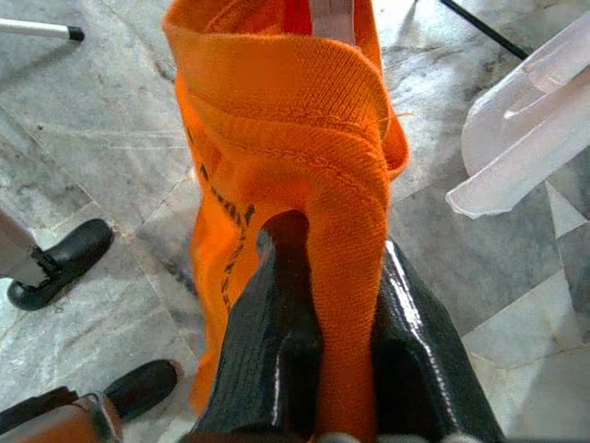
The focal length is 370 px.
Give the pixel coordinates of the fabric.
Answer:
[336, 185]

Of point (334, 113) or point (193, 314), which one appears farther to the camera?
point (193, 314)

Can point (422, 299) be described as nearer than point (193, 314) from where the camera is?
Yes

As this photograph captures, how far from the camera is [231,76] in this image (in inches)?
3.27

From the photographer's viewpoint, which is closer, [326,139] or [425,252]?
[326,139]

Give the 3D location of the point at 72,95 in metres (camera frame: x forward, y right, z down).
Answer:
(0.760, -0.459, -0.252)

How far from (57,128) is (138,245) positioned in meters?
0.293

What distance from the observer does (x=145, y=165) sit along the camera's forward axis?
74.2cm

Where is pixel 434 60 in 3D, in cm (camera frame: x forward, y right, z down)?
(95.4, 35.7, -40.5)

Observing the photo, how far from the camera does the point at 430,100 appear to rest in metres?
0.916

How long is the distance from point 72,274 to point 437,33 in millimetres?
1017

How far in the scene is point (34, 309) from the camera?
2.047ft

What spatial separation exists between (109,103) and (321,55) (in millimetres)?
831

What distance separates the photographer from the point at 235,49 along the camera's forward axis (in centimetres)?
7.9

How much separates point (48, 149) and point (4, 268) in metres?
0.328

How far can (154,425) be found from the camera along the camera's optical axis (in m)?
0.619

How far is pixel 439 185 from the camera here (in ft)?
2.796

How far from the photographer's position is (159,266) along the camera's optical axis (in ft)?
2.272
